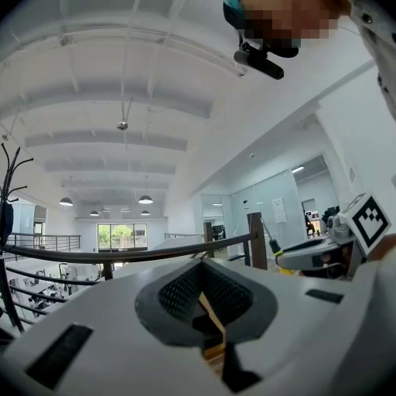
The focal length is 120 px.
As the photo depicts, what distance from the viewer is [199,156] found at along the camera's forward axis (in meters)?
2.961

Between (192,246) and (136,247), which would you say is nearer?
(192,246)

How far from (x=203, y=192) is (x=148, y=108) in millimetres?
3179

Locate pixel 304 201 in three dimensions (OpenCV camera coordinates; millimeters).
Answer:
(5266, 168, 4529)

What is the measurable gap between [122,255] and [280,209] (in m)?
3.598

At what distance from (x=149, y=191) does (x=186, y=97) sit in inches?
200.79

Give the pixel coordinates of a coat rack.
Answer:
[6, 186]

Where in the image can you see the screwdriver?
[272,245]

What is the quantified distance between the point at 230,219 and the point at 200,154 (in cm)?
290.0

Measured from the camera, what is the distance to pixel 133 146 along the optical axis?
11.178ft

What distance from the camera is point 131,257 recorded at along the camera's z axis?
780 mm

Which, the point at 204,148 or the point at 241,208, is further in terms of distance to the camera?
the point at 241,208

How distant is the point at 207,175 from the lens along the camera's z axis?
253.8cm

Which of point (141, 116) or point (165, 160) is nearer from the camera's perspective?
point (141, 116)

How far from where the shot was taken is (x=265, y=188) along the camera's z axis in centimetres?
332.6

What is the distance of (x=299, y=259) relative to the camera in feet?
0.440

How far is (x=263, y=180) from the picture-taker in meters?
3.358

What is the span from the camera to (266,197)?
3294mm

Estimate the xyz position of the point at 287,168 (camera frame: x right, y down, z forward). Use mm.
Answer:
(2403, -809, 2637)
